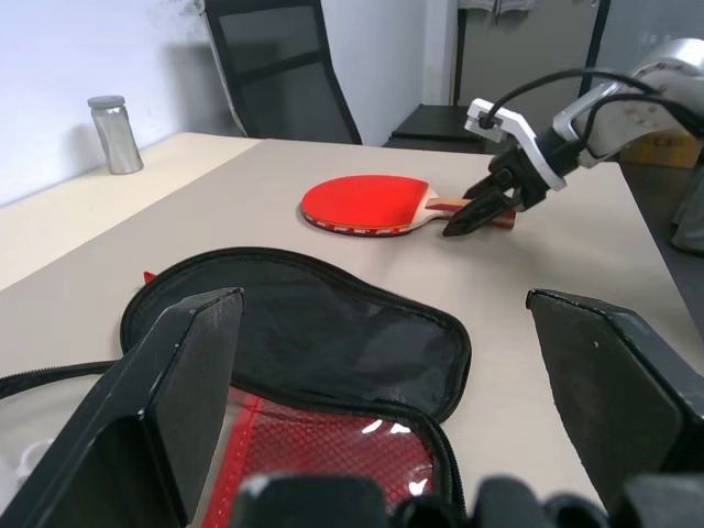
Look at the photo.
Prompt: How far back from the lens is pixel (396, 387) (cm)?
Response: About 27.6 cm.

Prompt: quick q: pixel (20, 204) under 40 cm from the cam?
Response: No.

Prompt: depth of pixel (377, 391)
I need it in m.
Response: About 0.272 m.

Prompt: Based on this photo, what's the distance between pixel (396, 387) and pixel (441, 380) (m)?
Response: About 0.031 m.

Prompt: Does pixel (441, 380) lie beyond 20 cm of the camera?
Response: Yes.

